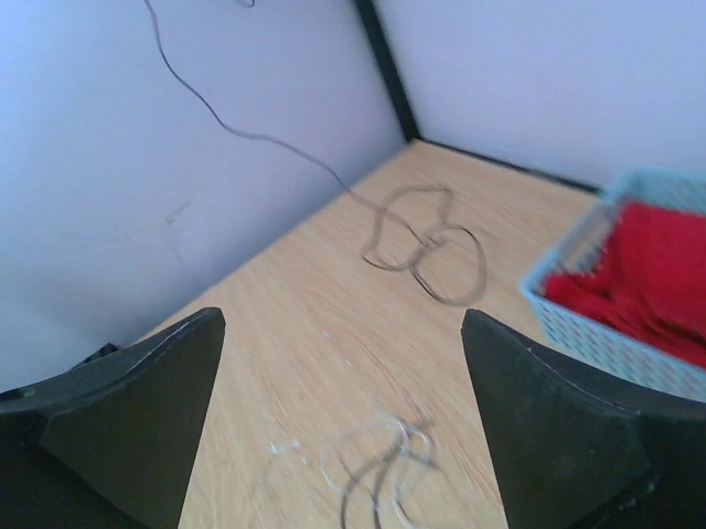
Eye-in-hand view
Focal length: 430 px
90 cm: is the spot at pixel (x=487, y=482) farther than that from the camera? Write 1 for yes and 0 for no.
0

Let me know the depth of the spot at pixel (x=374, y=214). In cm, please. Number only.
75.8

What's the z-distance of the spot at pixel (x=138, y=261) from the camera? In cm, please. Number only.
78.3

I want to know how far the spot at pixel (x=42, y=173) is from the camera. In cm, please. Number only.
65.6

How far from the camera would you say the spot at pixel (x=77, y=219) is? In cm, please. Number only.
70.6

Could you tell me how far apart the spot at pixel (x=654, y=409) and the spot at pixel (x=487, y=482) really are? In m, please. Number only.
0.362

